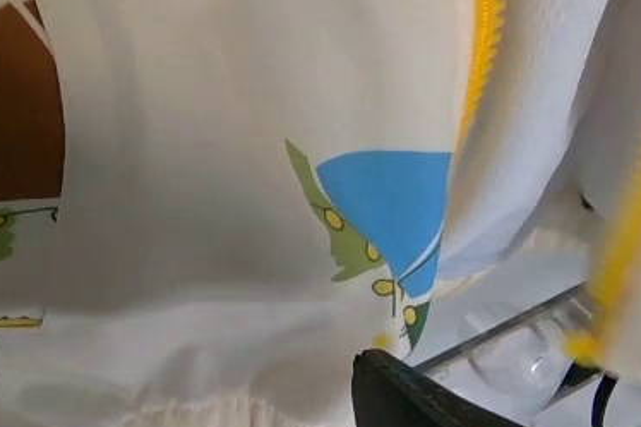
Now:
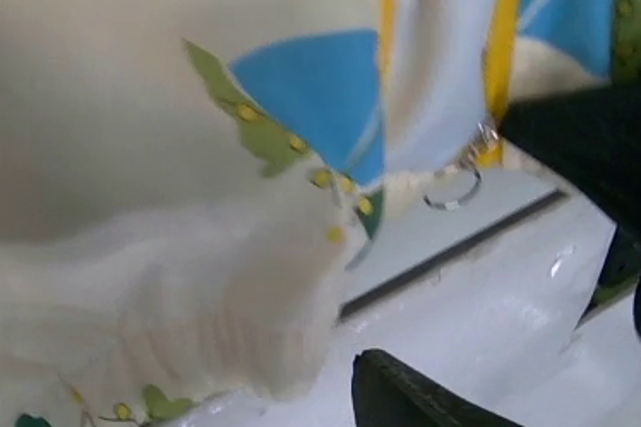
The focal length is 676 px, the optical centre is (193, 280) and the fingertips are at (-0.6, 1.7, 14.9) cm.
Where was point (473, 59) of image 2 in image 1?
[529, 200]
